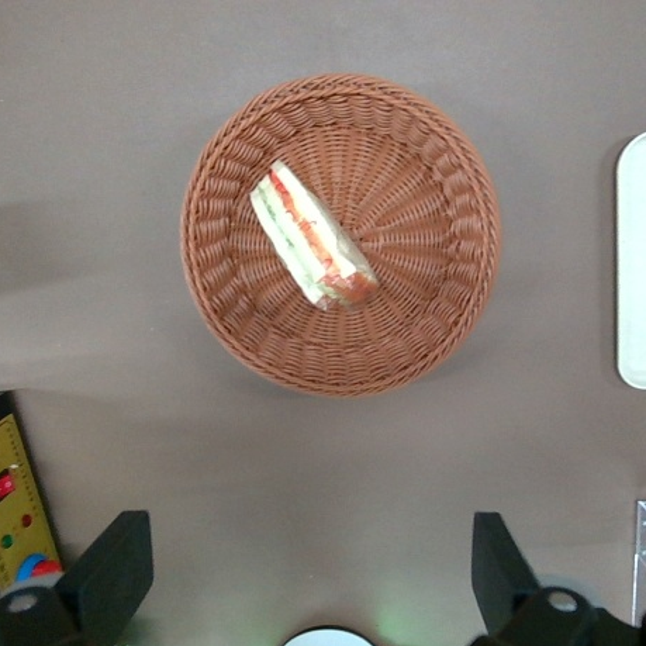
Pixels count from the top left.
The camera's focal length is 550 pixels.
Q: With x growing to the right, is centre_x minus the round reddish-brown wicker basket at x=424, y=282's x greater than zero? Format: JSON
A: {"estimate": "no"}
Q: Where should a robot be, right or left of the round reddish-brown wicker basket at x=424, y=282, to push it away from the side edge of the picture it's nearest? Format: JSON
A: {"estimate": "right"}
